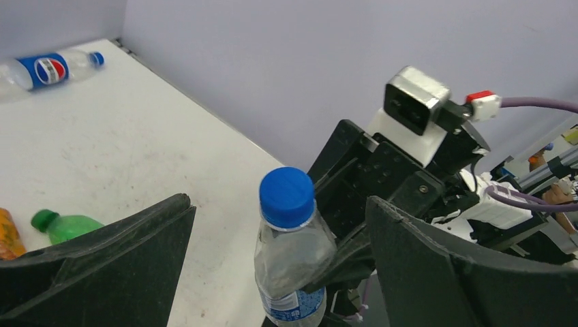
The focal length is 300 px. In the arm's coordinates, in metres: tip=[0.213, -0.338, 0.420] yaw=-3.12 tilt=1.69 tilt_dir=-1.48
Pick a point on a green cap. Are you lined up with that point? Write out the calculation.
Green cap: at (45, 216)
Going straight down, the gripper lands at: (274, 203)
Offset right in the picture ≈ -0.196 m
Offset up in the picture ≈ 0.159 m (as if seen from straight overhead; perspective puts the point's pixel below the landing spot)
Picture right, in the arm's axes = (cos(yaw), sin(yaw)) = (cos(-3.12), sin(-3.12)) = (-1.000, -0.022)
Picture up, in the arm's axes = (-sin(yaw), cos(yaw)) = (0.022, -1.000)
Move = offset right · picture right + offset up · picture up = -0.196 · (-1.000, -0.022) + 0.159 · (0.022, -1.000) = (0.199, -0.155) m
New position = tip + move = (0.213, -0.338) + (0.199, -0.155) = (0.412, -0.493) m
Length of the move = √(0.199² + (-0.155)²) = 0.252 m
Lined up (within 0.02 m)? 0.252 ≥ 0.02, so no
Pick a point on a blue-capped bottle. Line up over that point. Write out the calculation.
Blue-capped bottle: at (296, 248)
Going straight down, the gripper lands at: (274, 203)
Offset right in the picture ≈ 0.030 m
Offset up in the picture ≈ -0.001 m
Picture right, in the arm's axes = (cos(yaw), sin(yaw)) = (cos(-3.12), sin(-3.12)) = (-1.000, -0.022)
Picture up, in the arm's axes = (-sin(yaw), cos(yaw)) = (0.022, -1.000)
Move = offset right · picture right + offset up · picture up = 0.030 · (-1.000, -0.022) + (-0.001) · (0.022, -1.000) = (-0.030, 0.000) m
New position = tip + move = (0.213, -0.338) + (-0.030, 0.000) = (0.183, -0.338) m
Length of the move = √((-0.030)² + 0.000²) = 0.030 m
Lined up before the move (within 0.02 m)? 0.030 ≥ 0.02, so no
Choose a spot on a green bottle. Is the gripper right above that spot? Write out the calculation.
Green bottle: at (63, 227)
Going straight down, the gripper lands at: (274, 203)
Offset right in the picture ≈ -0.164 m
Offset up in the picture ≈ 0.142 m (as if seen from straight overhead; perspective puts the point's pixel below the landing spot)
Picture right, in the arm's axes = (cos(yaw), sin(yaw)) = (cos(-3.12), sin(-3.12)) = (-1.000, -0.022)
Picture up, in the arm's axes = (-sin(yaw), cos(yaw)) = (0.022, -1.000)
Move = offset right · picture right + offset up · picture up = -0.164 · (-1.000, -0.022) + 0.142 · (0.022, -1.000) = (0.167, -0.138) m
New position = tip + move = (0.213, -0.338) + (0.167, -0.138) = (0.380, -0.476) m
Length of the move = √(0.167² + (-0.138)²) = 0.217 m
Lined up (within 0.02 m)? 0.217 ≥ 0.02, so no
